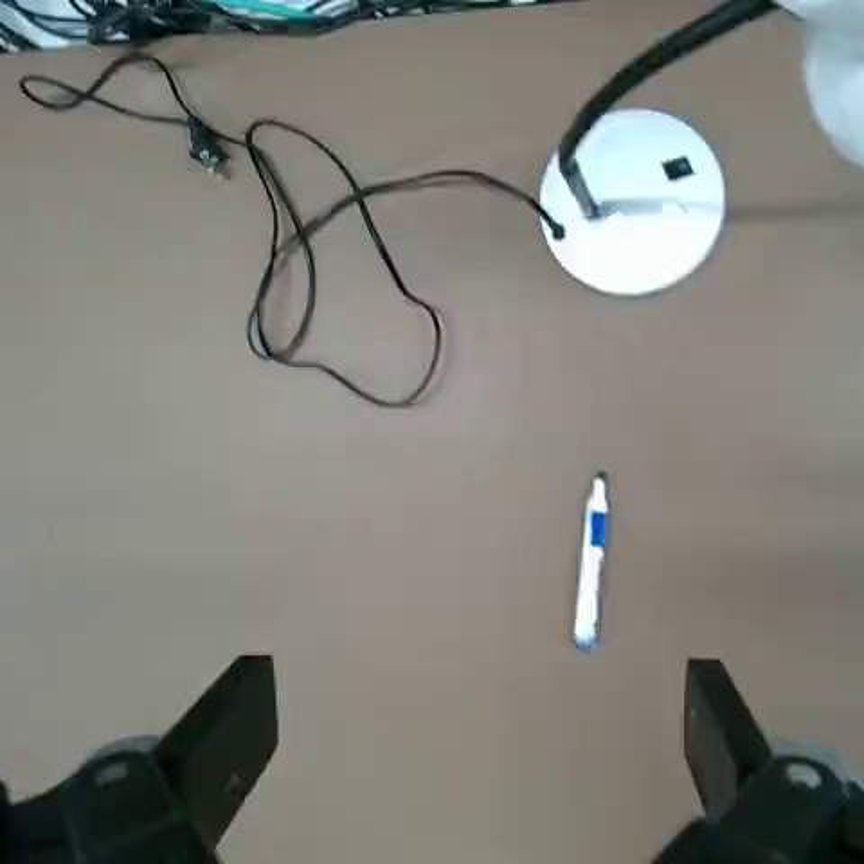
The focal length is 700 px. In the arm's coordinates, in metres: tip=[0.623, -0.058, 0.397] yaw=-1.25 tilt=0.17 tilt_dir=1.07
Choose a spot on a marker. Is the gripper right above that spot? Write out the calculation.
Marker: at (596, 513)
Where the gripper would land: (579, 505)
Gap right in the picture ~ 0.014 m
Gap up in the picture ~ -0.006 m
Picture right, in the arm's axes = (cos(yaw), sin(yaw)) = (cos(-1.25), sin(-1.25)) = (0.315, -0.949)
Picture up, in the arm's axes = (-sin(yaw), cos(yaw)) = (0.949, 0.315)
Move = gap right * picture right + gap up * picture up = 0.014 * (0.315, -0.949) + (-0.006) * (0.949, 0.315) = (-0.001, -0.015) m
New position = tip + move = (0.623, -0.058) + (-0.001, -0.015) = (0.622, -0.073) m
Distance to move = sqrt((-0.001)**2 + (-0.015)**2) = 0.015 m
Lined up (within 0.02 m)? 0.015 < 0.02, so yes
